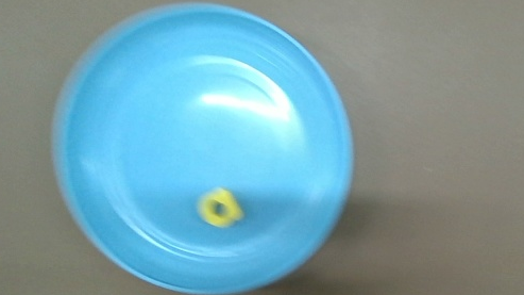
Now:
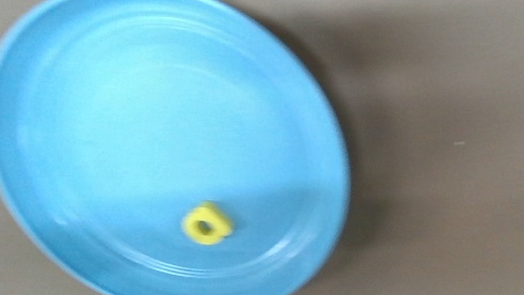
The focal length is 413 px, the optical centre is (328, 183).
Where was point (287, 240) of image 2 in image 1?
[283, 229]
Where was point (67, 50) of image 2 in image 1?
[153, 47]
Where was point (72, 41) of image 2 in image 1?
[160, 41]
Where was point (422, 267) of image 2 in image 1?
[387, 275]
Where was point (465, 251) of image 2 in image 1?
[422, 264]
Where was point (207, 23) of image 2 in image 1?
[266, 48]
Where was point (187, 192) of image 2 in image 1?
[208, 176]
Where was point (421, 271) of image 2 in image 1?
[386, 278]
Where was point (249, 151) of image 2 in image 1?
[269, 149]
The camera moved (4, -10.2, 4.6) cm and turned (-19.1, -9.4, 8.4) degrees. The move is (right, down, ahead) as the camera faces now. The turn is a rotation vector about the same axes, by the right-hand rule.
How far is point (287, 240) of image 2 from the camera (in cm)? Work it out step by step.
Same point in image 1: (283, 229)
Lens distortion: small
Without the rotation = (283, 229) rotated by (19.1, 9.4, -8.4) degrees = (348, 91)
Parallax in y = 91 - 240 = -149 px
Pixels from centre = 91 - 183 = -92 px
Depth = (focal length × move down - pixels from centre × move ahead) / parallax = (413 × (-10.2) - (-92) × 4.6) / (-149) = (-4212.6 - (-423.2)) / (-149) = -3789.4 / (-149) = 25.4 cm
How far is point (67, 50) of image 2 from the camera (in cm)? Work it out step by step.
Same point in image 1: (153, 47)
Lens distortion: small
Without the rotation = (153, 47) rotated by (19.1, 9.4, -8.4) degrees = (176, -88)
Parallax in y = -88 - 50 = -138 px
Pixels from centre = -88 - 183 = -271 px
Depth = (focal length × move down - pixels from centre × move ahead) / parallax = (413 × (-10.2) - (-271) × 4.6) / (-138) = (-4212.6 - (-1246.6)) / (-138) = -2966 / (-138) = 21.5 cm
